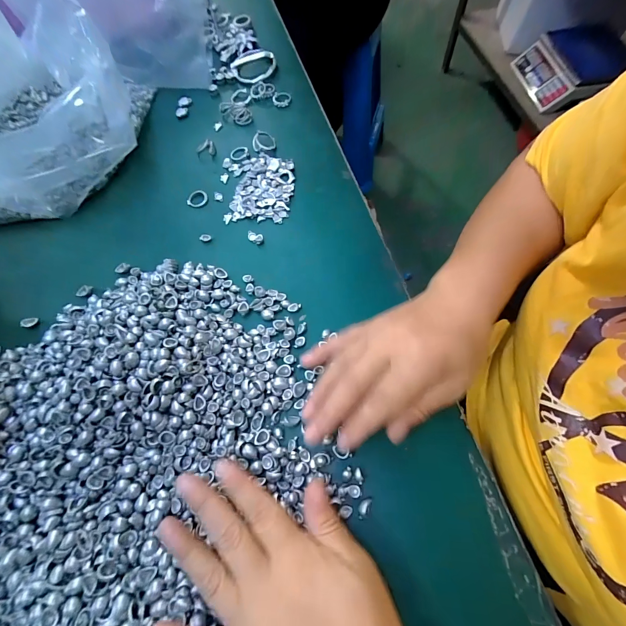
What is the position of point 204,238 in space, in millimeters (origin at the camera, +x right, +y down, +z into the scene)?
(-111, -76, 324)

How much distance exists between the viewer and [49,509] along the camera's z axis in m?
0.222

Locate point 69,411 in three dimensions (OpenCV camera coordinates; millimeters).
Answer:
(-188, 76, 245)

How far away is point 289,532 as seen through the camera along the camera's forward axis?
0.190 m

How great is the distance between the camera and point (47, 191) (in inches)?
12.98

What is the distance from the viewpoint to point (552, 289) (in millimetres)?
211

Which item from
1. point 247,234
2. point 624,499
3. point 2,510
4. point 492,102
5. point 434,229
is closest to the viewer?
point 624,499

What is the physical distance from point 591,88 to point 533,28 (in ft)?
0.812

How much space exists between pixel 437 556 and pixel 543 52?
4.577 feet

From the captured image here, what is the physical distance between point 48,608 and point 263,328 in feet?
0.730

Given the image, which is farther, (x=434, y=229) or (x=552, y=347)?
(x=434, y=229)

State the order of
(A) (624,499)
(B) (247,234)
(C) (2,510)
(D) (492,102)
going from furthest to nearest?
(D) (492,102) → (B) (247,234) → (C) (2,510) → (A) (624,499)

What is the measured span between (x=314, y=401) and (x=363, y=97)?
1.085m

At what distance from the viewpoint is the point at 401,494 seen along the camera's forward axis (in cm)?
23.0

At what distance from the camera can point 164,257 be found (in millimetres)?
314

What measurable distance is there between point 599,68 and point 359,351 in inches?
55.52

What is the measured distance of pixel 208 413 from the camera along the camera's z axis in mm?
249

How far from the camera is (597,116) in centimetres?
20.9

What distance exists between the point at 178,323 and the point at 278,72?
362 millimetres

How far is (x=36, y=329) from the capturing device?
299 mm

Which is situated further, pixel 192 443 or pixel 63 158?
pixel 63 158

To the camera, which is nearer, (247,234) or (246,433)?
(246,433)

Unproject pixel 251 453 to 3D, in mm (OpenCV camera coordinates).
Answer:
(-46, 105, 237)
